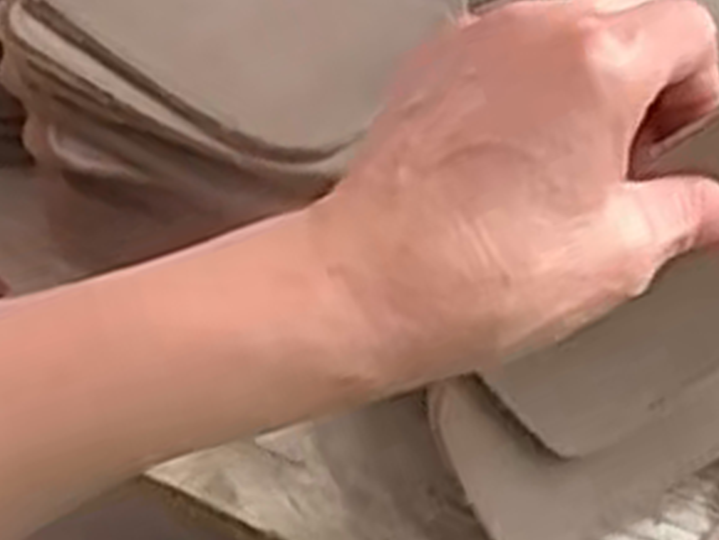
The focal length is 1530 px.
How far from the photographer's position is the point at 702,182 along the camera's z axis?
37.8cm

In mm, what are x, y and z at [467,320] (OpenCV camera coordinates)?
(23, 11, 330)

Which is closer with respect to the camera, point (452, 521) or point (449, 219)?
point (449, 219)

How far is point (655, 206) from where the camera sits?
36.2cm

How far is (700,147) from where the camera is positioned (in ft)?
1.226

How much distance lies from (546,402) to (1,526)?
152 millimetres

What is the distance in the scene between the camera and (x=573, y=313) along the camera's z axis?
1.125 ft

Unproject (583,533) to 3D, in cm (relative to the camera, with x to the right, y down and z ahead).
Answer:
(6.7, 7.8, 45.5)

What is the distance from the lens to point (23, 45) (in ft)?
1.500

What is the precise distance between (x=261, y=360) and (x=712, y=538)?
0.648 ft

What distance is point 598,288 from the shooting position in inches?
13.49

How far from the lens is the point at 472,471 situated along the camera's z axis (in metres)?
0.425

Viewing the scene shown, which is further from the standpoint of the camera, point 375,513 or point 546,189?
point 375,513

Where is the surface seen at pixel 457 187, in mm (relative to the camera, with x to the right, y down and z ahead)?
(22, -18, 336)

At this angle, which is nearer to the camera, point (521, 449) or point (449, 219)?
point (449, 219)

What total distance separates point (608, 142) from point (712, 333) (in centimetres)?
11.0

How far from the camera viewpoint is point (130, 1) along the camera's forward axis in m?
0.474

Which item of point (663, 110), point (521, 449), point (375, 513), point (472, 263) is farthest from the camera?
point (375, 513)

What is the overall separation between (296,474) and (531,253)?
0.565 feet

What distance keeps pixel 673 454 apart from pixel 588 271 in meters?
0.130

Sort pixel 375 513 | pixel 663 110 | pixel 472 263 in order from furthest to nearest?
pixel 375 513 → pixel 663 110 → pixel 472 263

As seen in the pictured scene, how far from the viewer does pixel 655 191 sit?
0.366 meters

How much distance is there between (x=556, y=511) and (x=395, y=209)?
147 mm
